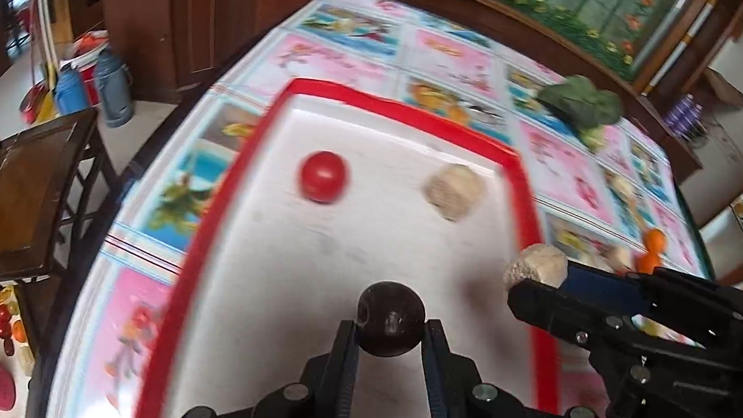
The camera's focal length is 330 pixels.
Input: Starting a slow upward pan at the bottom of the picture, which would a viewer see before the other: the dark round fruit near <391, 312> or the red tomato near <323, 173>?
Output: the dark round fruit
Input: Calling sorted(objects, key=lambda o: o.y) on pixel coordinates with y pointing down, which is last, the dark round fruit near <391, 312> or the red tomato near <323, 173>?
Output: the dark round fruit
